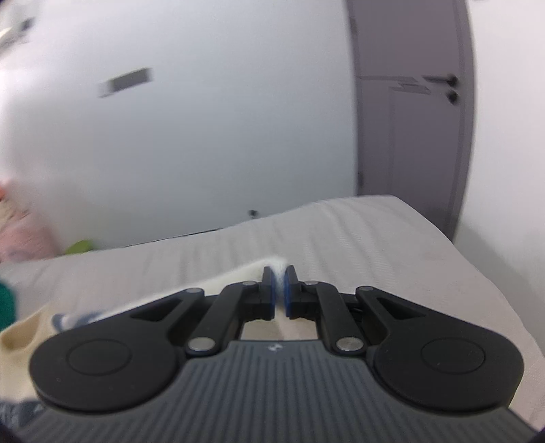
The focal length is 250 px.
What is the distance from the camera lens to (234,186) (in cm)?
143.0

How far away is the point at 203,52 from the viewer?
1.116m

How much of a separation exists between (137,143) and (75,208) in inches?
24.43

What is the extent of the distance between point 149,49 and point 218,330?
1.495 meters

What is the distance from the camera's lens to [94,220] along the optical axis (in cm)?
128.6

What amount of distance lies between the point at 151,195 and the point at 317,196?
3.315ft

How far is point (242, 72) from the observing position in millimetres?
1202

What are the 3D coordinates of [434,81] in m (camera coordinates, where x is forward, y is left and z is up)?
(0.689, -0.561, 0.464)

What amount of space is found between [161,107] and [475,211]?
1.505m

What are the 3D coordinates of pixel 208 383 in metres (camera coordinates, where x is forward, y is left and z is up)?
(0.042, 0.014, -0.036)

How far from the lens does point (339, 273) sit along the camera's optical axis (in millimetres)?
450

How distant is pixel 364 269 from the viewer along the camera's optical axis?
17.55 inches

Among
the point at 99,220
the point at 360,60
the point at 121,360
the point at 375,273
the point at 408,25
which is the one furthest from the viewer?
the point at 99,220

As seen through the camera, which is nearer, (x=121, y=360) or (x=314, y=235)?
(x=121, y=360)

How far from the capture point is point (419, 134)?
0.846 m

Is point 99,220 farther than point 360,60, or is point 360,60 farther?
point 99,220

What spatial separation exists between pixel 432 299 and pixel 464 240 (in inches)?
22.49

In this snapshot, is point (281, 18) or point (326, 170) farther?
point (326, 170)

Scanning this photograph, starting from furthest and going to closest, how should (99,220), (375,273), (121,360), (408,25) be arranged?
(99,220)
(408,25)
(375,273)
(121,360)

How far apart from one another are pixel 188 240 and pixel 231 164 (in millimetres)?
832

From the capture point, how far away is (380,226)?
55.8cm

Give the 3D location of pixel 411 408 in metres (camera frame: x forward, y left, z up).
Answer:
(0.034, -0.027, -0.040)

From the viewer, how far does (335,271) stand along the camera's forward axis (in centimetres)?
45.7
